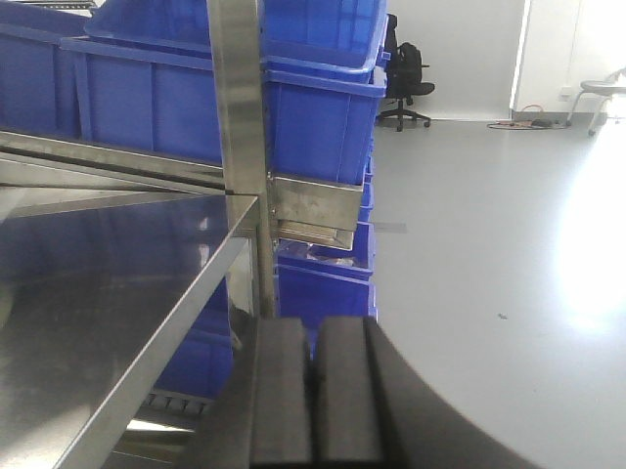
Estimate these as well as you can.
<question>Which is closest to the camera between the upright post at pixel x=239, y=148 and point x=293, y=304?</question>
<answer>the upright post at pixel x=239, y=148</answer>
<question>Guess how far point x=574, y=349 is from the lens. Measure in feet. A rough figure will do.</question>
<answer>5ft</answer>
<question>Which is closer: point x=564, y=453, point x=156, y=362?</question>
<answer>point x=156, y=362</answer>
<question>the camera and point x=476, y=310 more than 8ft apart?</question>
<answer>no</answer>
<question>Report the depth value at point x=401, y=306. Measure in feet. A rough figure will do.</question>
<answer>6ft</answer>
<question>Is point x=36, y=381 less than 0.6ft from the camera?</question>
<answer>no</answer>
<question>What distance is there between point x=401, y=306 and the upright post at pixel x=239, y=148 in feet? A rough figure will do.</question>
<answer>4ft</answer>
